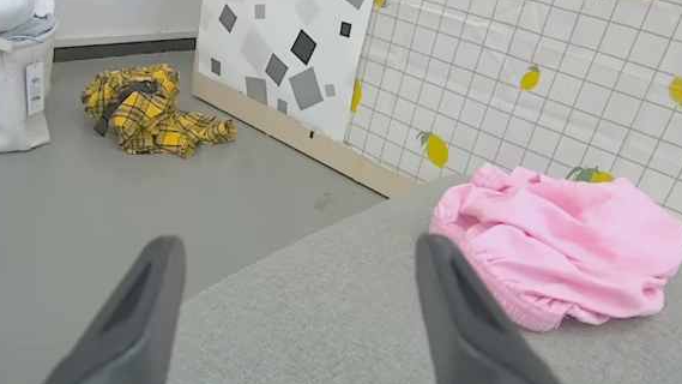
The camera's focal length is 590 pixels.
[request] is point <571, 204> nearer to camera compared to point <128, 51>
Reply YES or NO.
[reply] YES.
[request] From where the camera stands, is point <137, 305> or point <110, 180> closer?
[reply] point <137, 305>
[request] For this photo, is point <341, 353> or point <464, 71> closer to the camera?
[reply] point <341, 353>
